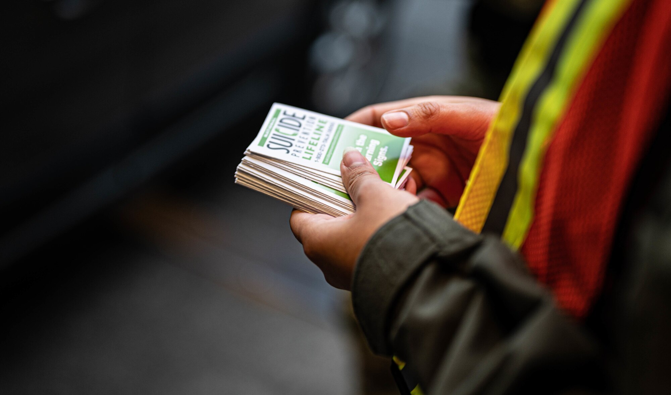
Comparing the surface at column 80, row 125 and the surface at column 313, row 167, the more distant object is the surface at column 80, row 125.
For the surface at column 389, row 305 versus the green and white card at column 327, row 141, the deeper object is the green and white card at column 327, row 141.
Relative to the camera, the surface at column 657, row 17 sits at a depth of 19 cm.
